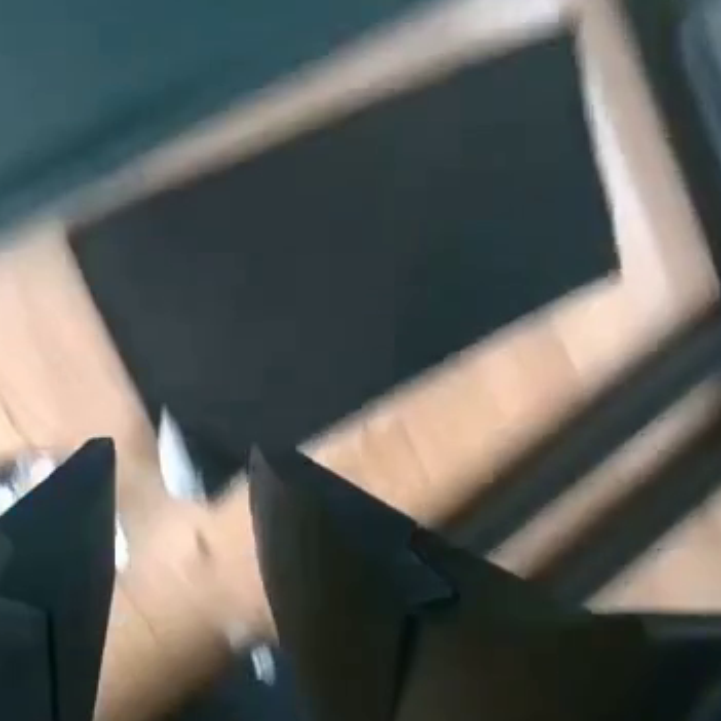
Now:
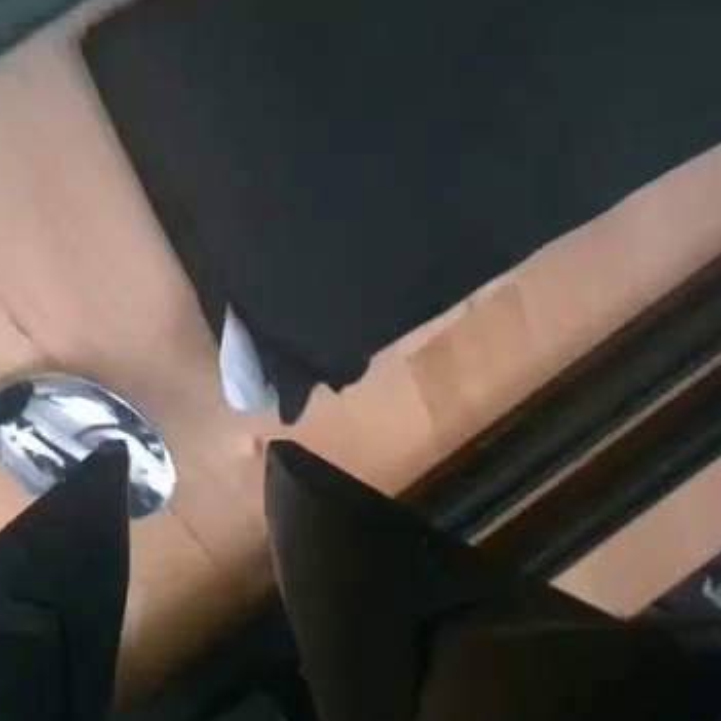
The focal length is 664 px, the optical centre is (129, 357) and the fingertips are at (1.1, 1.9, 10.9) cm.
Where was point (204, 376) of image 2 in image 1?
[152, 477]
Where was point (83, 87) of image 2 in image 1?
[71, 268]
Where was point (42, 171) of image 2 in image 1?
[38, 316]
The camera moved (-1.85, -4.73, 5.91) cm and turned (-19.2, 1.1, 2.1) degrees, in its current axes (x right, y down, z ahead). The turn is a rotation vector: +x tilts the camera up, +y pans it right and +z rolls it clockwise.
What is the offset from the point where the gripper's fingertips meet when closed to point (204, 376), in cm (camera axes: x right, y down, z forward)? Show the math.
In image 1: (152, 477)
Lens distortion: small
With the camera's turn undone = (152, 477) rotated by (19.2, -1.1, -2.1) degrees = (139, 252)
Shift in y = 252 - 376 = -124 px
Pixels from centre = 252 - 357 = -105 px
Depth = (focal length · move down - pixels from centre · move ahead) / shift = (664 · (-4.73) - (-105) · 5.91) / (-124) = (-3140.72 - (-620.55)) / (-124) = -2520.17 / (-124) = 20.3 cm
Right of the camera = (x - centre x) · depth / focal length = (204 - 129) · 20.3 / 664 = 2.3 cm
Down from the camera = (y - centre y) · depth / focal length = (376 - 357) · 20.3 / 664 = 0.6 cm
From the fingertips = (right, down, depth) - fingertips = (2.3, 0.6, 20.3) - (1.1, 1.9, 10.9) = (1.2, -1.3, 9.4) cm
Between the fingers? no
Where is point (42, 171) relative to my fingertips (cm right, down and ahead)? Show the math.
In image 1: (38, 316)
Lens distortion: small
With the camera's turn undone = (38, 316) rotated by (19.2, -1.1, -2.1) degrees = (11, 82)
Shift in y = 82 - 171 = -89 px
Pixels from centre = 82 - 357 = -275 px
Depth = (focal length · move down - pixels from centre · move ahead) / shift = (664 · (-4.73) - (-275) · 5.91) / (-89) = (-3140.72 - (-1625.25)) / (-89) = -1515.47 / (-89) = 17.0 cm
Right of the camera = (x - centre x) · depth / focal length = (42 - 129) · 17.0 / 664 = -2.2 cm
Down from the camera = (y - centre y) · depth / focal length = (171 - 357) · 17.0 / 664 = -4.8 cm
From the fingertips = (right, down, depth) - fingertips = (-2.2, -4.8, 17.0) - (1.1, 1.9, 10.9) = (-3.3, -6.7, 6.1) cm
Between the fingers? no
